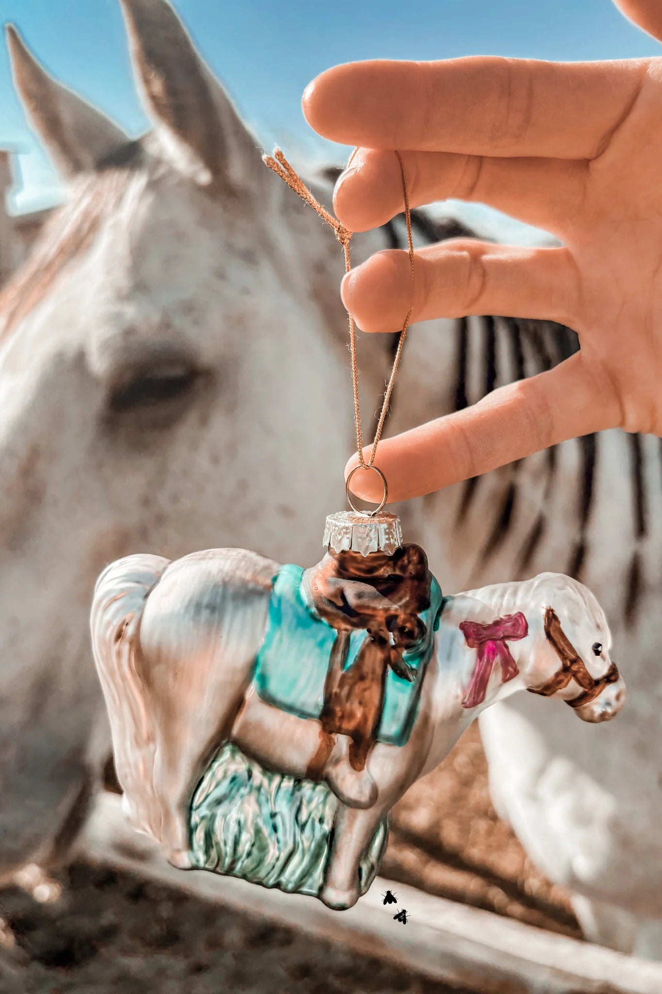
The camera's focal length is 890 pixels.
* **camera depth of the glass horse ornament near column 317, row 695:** 0.176 metres.
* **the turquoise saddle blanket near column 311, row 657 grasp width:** 0.037 metres.
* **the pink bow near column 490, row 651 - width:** 0.013 metres.
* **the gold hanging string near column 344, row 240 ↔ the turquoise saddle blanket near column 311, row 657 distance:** 0.089 metres.
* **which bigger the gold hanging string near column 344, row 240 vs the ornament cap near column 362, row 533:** The gold hanging string.
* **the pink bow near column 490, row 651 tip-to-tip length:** 0.020 metres.
